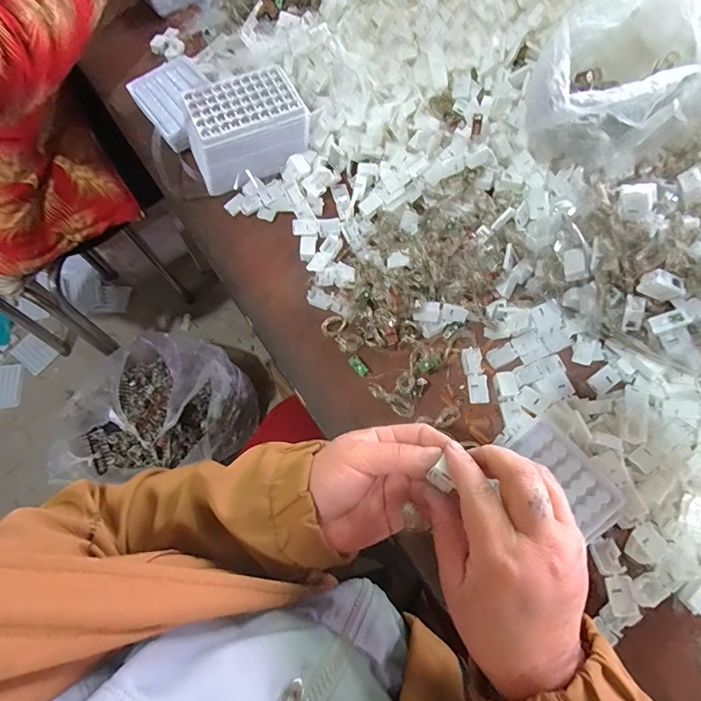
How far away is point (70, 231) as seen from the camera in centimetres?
72.6

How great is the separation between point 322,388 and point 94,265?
134.2cm

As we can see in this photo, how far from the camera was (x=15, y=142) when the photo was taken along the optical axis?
617mm

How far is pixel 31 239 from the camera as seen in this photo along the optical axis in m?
0.705

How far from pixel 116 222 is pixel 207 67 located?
0.316 metres

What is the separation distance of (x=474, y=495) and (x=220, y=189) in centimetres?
46.5

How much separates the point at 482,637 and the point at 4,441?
1502mm

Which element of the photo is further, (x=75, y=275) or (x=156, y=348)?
(x=75, y=275)

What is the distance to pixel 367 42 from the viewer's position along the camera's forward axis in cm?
56.6

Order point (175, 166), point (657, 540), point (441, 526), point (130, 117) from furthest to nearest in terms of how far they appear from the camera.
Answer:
point (130, 117), point (175, 166), point (657, 540), point (441, 526)

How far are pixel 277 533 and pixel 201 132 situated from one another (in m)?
0.432

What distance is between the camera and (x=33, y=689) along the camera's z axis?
0.177 m

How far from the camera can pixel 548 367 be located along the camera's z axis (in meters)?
0.417

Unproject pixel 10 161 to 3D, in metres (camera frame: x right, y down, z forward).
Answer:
(-0.519, -0.288, 0.639)

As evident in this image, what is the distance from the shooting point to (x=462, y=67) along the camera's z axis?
505 millimetres

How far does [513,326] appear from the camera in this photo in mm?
411

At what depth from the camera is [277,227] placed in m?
0.506

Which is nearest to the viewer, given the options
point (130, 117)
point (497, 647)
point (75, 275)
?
point (497, 647)

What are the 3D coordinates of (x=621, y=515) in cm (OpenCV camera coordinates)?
(22.6, 13.8, 35.0)

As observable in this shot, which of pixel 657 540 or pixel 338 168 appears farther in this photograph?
pixel 338 168

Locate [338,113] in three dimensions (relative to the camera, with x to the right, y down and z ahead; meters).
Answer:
(-0.015, -0.304, 0.537)

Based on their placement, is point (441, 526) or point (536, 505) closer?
point (536, 505)

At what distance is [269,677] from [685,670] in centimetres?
32.5
